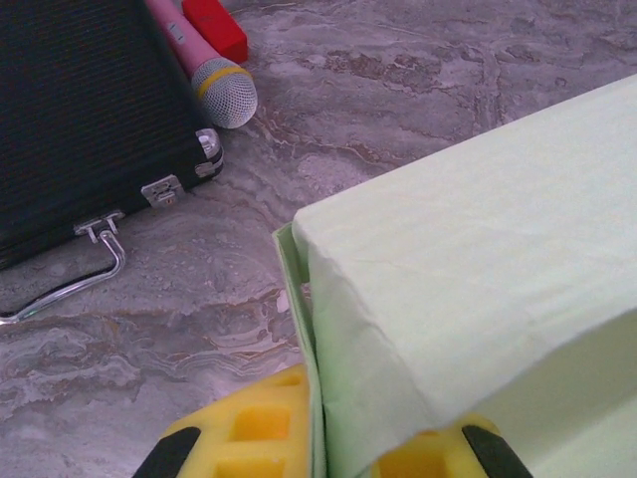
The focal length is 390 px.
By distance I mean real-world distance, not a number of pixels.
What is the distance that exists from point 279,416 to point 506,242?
0.199ft

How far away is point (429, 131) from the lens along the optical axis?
381 mm

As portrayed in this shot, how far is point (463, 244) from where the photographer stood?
0.290 feet

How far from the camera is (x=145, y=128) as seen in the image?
27.0 cm

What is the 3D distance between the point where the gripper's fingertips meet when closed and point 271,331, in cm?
22.7

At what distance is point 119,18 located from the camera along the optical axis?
0.288 meters

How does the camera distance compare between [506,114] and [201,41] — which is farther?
[506,114]

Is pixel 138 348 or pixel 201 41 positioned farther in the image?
pixel 201 41

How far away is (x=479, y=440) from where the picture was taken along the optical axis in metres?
0.058

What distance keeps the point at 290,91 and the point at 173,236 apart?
6.79 inches

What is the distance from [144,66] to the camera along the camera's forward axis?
0.281 metres

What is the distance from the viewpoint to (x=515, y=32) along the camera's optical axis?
1.410 ft

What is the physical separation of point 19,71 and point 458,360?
1.100 feet

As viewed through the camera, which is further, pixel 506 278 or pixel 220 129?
pixel 220 129

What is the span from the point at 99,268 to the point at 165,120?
0.127m

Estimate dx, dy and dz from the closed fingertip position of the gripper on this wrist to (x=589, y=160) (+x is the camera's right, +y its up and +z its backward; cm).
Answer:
(7.2, 5.7, -1.3)

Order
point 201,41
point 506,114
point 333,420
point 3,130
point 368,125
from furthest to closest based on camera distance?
point 506,114 > point 368,125 > point 201,41 > point 3,130 > point 333,420

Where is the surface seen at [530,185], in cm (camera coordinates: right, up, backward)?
(5.4, 1.4, -10.2)

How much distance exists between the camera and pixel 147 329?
29.8 centimetres

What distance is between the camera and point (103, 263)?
304 mm

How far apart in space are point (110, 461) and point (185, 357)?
0.277 feet

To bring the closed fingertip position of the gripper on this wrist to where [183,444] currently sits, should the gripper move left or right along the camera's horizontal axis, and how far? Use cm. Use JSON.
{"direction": "left", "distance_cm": 2.2}

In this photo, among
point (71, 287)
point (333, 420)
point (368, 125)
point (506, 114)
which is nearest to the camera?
point (333, 420)

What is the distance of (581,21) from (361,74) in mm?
284

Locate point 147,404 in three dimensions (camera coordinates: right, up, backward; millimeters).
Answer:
(-130, -122, -286)

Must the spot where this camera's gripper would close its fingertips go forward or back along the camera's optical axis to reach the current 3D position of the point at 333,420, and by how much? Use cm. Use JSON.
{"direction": "back", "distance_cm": 2.7}

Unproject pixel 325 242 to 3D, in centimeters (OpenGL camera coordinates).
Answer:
(0.1, -0.1, -9.6)
